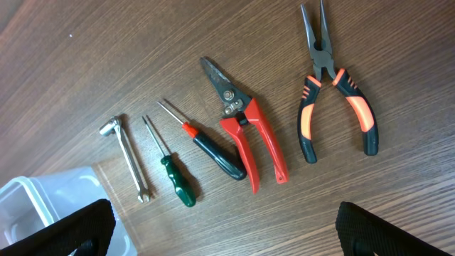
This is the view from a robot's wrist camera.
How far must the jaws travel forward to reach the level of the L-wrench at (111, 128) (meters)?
about 0.225 m
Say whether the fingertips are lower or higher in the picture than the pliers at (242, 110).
lower
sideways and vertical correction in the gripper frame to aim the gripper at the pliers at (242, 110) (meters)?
right by 0.019 m / down by 0.020 m
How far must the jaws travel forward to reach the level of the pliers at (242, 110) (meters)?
about 0.174 m
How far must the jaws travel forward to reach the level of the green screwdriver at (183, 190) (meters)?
about 0.161 m
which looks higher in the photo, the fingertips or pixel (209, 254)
the fingertips
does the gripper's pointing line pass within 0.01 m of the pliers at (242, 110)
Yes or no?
no
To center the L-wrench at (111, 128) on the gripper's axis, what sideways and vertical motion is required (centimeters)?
left by 16.5 cm / down by 6.7 cm
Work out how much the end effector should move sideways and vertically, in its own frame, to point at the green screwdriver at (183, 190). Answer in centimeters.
left by 5.4 cm / down by 12.4 cm
